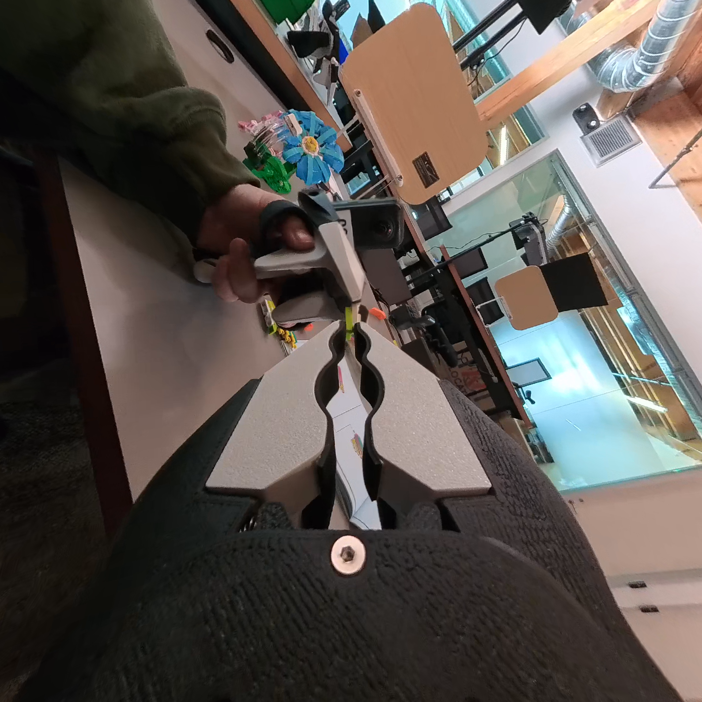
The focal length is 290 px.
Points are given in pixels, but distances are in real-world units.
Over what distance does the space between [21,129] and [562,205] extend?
4724mm

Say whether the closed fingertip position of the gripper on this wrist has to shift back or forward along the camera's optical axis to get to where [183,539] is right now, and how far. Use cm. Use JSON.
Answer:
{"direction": "back", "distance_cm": 9.7}

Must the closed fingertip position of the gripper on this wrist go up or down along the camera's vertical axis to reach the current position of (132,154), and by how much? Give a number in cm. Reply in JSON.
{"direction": "up", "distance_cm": 11.7}

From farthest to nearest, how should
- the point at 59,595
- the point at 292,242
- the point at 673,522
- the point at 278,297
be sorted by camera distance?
the point at 673,522, the point at 59,595, the point at 278,297, the point at 292,242

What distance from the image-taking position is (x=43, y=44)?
0.547 feet

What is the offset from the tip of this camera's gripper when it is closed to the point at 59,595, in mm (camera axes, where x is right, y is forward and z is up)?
(-551, 404, -475)

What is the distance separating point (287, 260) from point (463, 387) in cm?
419.9

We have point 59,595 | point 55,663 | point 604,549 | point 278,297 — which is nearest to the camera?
point 55,663

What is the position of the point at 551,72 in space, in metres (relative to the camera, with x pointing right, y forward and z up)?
(1.610, 2.360, 2.228)

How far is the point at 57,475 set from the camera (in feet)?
2.03

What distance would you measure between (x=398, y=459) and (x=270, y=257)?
0.516ft

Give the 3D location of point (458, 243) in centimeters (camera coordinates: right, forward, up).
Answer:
(145.6, 399.5, 146.0)

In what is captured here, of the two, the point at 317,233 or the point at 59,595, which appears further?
the point at 59,595

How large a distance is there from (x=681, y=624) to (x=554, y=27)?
6.28 m

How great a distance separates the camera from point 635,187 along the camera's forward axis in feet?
10.23

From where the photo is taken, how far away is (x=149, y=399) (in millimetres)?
182

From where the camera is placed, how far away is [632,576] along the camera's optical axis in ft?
10.40

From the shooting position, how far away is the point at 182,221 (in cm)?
23.6

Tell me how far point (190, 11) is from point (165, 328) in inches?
23.76

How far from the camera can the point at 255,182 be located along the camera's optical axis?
239 mm

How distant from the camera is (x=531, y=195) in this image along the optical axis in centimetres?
367.7

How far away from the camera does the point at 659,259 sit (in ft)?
10.01

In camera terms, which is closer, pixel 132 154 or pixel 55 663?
pixel 55 663

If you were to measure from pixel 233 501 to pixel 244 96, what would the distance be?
2.258ft

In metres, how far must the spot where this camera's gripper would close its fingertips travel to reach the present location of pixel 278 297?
0.09

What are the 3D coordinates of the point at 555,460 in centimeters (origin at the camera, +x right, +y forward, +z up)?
(246.8, 354.6, -131.9)

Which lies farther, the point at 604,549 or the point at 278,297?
the point at 604,549
